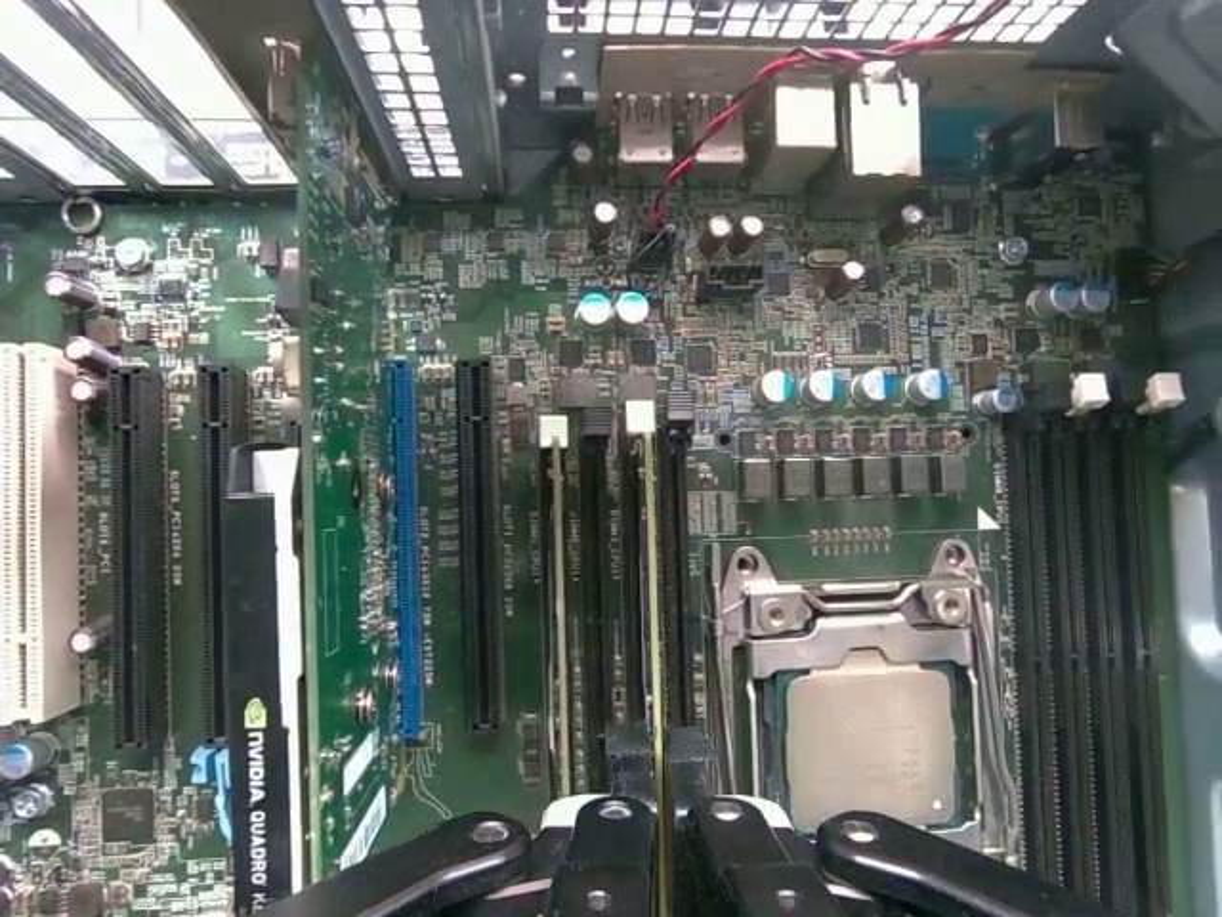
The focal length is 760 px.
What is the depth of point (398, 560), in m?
0.18
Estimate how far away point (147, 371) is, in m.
0.18
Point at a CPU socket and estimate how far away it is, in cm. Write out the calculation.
Location: (871, 736)
Opposite edges: (714, 707), (999, 697)
Apparent span = sqrt((999 - 714)^2 + (707 - 697)^2) = 285 px
Actual span: about 7.5 cm
Distance = focal length * actual span / apparent span = 760 * 7.5 / 285 = 20.0 cm
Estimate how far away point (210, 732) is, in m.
0.18
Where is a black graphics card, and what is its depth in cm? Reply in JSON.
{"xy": [260, 648], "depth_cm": 11.9}
